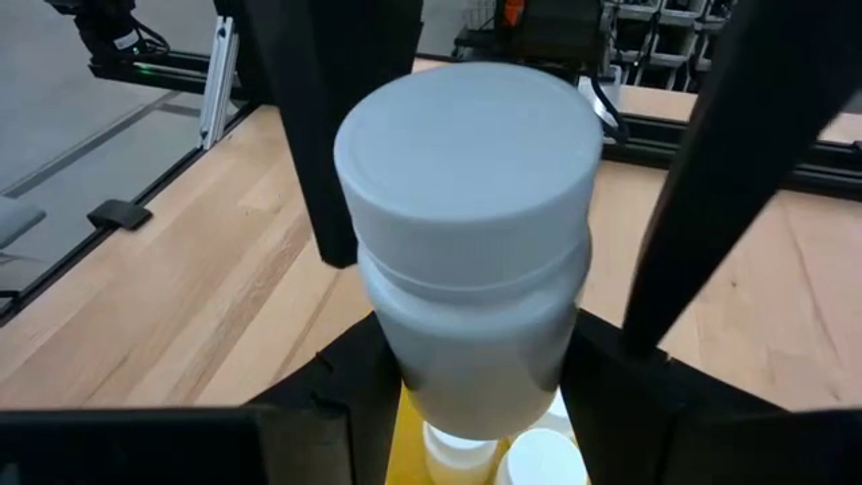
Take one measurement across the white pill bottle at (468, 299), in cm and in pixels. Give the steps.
Actual span ≈ 7.4 cm
Opposite edges: (468, 63), (468, 438)
Span in the image = 438 - 63 = 375 px
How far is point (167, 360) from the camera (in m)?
0.315
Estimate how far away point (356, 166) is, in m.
0.061
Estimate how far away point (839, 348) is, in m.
0.313
